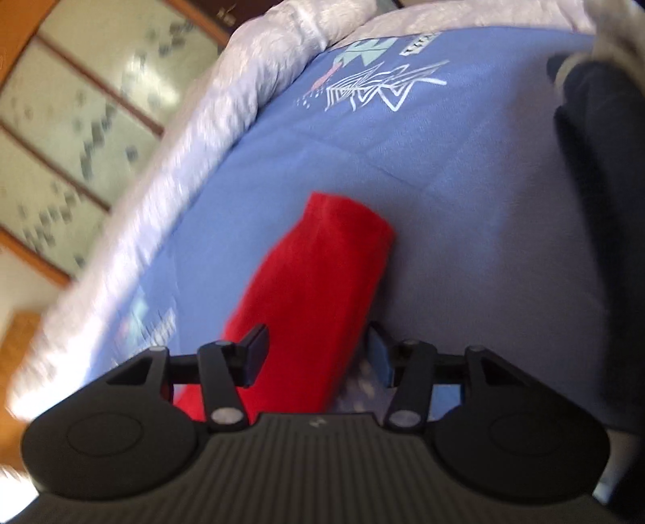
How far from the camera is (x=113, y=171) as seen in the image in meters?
1.604

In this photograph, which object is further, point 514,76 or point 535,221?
point 514,76

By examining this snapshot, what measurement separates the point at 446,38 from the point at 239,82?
1.307 ft

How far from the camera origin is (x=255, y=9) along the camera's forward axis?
4.797 feet

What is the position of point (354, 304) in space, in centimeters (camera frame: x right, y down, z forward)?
(1.7, 2.0, 13.9)

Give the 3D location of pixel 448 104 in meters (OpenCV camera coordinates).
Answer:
(0.100, -0.119, 0.193)

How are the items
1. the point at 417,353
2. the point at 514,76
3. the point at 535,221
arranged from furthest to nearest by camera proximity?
the point at 514,76
the point at 535,221
the point at 417,353

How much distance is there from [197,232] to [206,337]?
0.210 metres

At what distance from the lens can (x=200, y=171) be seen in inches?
21.51

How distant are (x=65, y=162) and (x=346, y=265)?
2.214m

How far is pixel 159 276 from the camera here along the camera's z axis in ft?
1.526

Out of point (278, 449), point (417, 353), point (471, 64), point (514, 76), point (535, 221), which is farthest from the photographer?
point (471, 64)

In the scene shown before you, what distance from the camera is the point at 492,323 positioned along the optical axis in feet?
0.357

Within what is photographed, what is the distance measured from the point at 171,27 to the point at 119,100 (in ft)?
1.832

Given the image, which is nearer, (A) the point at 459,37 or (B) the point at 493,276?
(B) the point at 493,276

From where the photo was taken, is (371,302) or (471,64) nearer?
(371,302)

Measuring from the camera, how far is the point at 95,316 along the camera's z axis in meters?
0.606

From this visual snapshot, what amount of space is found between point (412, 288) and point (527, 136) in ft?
0.375

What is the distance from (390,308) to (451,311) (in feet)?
0.104

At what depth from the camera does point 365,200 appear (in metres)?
0.204

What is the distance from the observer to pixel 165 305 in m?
0.381

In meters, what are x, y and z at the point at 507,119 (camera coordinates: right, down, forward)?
(0.120, -0.089, 0.148)

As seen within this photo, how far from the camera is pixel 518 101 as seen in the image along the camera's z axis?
14.8 centimetres
